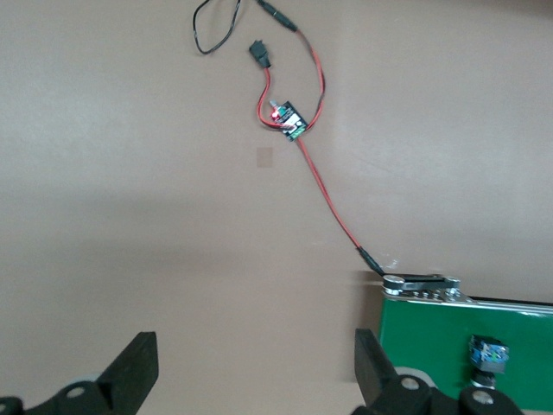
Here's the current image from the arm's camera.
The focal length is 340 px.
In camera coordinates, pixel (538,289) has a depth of 53.9 centimeters.
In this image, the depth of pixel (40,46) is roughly 47.1 centimeters.
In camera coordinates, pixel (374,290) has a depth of 53.1 centimeters.
